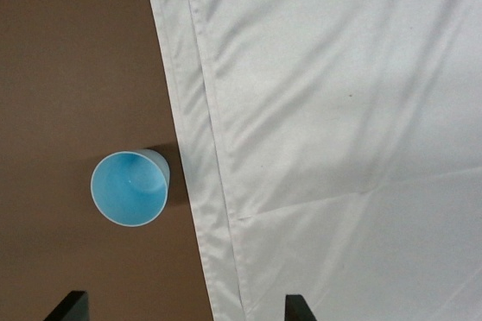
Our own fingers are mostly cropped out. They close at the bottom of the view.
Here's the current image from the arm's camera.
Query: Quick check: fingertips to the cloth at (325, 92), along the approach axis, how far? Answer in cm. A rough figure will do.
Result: Approximately 22 cm.
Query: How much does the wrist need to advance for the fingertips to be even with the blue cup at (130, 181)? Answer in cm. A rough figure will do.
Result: Approximately 25 cm.
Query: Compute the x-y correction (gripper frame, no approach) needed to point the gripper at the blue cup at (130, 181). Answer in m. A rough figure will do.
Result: Left: 0.09 m; up: 0.04 m.
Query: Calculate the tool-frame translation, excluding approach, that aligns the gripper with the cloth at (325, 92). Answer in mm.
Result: Right: 141 mm; up: 145 mm.
